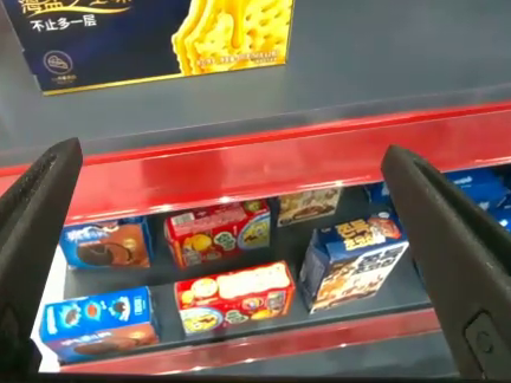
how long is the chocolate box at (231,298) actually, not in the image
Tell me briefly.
About 14.0 centimeters.
